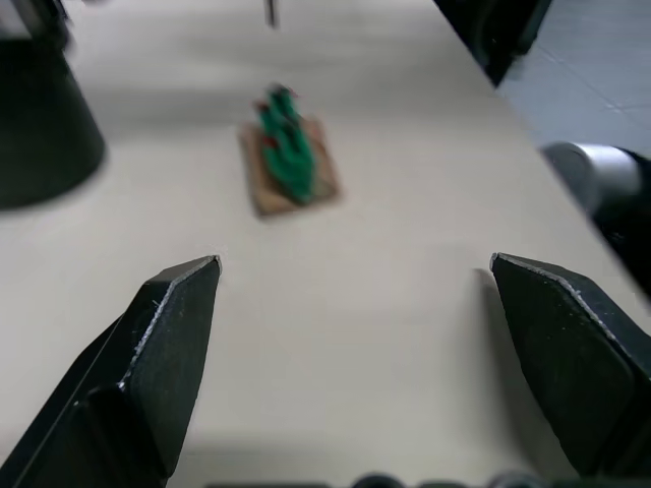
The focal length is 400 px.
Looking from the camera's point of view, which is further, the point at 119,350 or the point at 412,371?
the point at 412,371

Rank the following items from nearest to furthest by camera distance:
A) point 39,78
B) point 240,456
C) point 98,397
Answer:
point 98,397, point 240,456, point 39,78

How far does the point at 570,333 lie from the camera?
69mm

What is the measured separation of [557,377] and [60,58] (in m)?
0.153

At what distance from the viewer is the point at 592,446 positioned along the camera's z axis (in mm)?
64

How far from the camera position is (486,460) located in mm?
82

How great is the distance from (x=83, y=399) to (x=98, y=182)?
0.376 feet

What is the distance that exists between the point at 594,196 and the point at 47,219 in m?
0.337

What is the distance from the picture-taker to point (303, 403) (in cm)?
9.1

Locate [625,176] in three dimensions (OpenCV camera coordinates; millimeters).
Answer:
(229, -48, 296)

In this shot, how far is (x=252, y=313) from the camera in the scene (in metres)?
0.107

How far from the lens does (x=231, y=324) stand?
10.5cm

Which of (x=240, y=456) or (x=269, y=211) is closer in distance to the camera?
(x=240, y=456)

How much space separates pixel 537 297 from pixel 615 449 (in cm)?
2.8

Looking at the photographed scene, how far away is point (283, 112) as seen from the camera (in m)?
0.138

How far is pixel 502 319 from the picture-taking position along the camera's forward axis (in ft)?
0.340

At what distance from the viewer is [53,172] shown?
131mm

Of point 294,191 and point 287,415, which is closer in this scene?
point 287,415

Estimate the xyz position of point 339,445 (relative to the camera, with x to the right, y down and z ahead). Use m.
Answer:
(0.004, 0.044, 0.085)

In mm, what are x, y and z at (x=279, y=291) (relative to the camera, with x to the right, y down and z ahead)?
(-12, 14, 112)

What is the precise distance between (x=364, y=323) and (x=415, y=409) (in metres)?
0.024

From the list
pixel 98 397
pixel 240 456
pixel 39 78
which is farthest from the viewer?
pixel 39 78

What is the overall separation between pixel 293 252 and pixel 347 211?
24 millimetres
